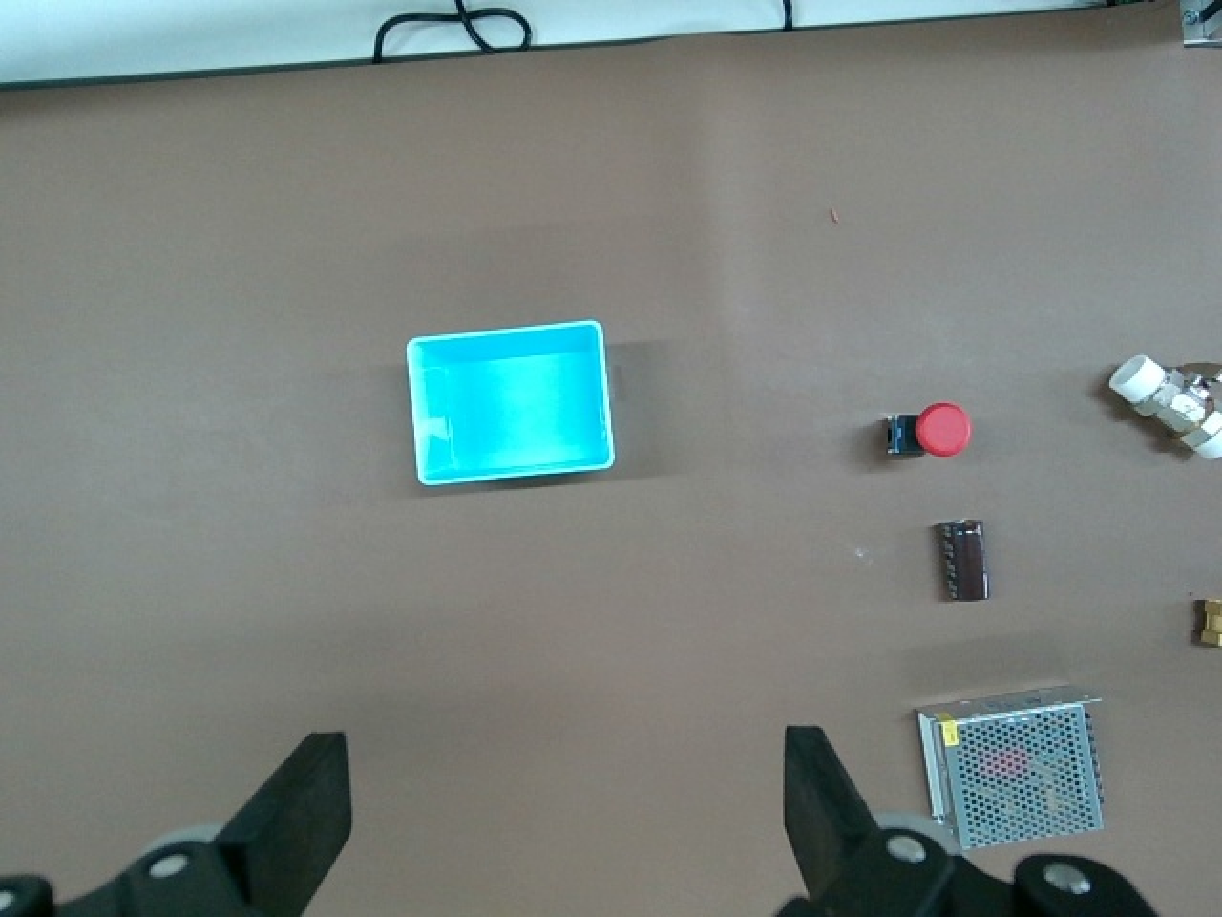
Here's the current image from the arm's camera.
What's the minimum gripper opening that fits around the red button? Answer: 3.8 cm
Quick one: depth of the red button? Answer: 52.1 cm
